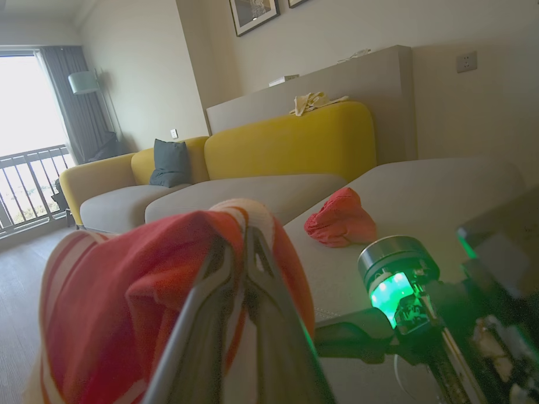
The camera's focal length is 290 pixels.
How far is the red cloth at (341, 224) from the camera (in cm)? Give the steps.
Physical size ≈ 11.9 cm
Edge pixels: (316, 239), (364, 211)
Size in the image = √((364 - 316)² + (239 - 211)²) = 56 px
Distance = focal length · physical size / size in the image = 290 · 11.9 / 56 = 61.6 cm
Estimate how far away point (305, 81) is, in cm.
161.2
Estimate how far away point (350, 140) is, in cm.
132.1
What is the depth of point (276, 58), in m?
2.003
